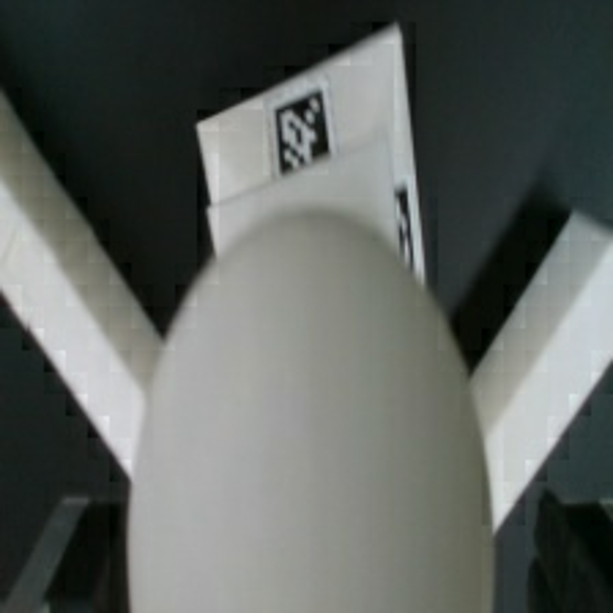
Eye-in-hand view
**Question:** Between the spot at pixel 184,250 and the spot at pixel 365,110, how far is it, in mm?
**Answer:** ~91 millimeters

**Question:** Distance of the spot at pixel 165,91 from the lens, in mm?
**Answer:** ~190 millimeters

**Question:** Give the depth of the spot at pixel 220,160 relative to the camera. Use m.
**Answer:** ~0.17 meters

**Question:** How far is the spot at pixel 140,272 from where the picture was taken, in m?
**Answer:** ~0.20 meters

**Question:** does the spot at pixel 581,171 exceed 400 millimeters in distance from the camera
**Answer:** no

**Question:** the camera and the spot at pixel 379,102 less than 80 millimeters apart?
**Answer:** no

